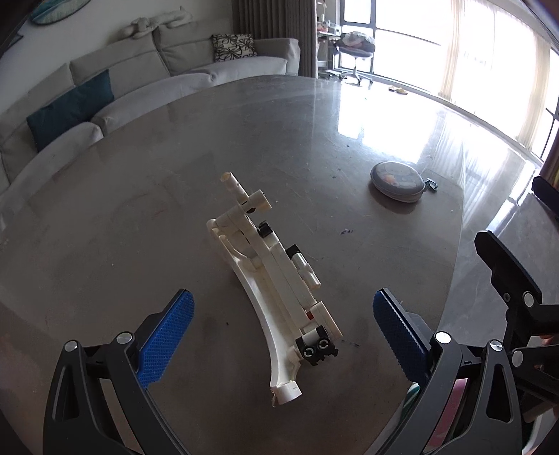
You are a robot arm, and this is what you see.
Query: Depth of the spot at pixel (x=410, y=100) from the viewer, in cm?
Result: 197.2 centimetres
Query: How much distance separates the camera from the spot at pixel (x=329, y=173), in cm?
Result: 20.1 centimetres
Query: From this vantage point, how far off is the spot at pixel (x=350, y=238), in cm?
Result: 14.9 centimetres
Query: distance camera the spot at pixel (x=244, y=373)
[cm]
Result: 9.3 centimetres
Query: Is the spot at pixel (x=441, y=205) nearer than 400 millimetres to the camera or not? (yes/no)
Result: yes
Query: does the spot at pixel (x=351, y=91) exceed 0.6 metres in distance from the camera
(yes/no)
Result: no
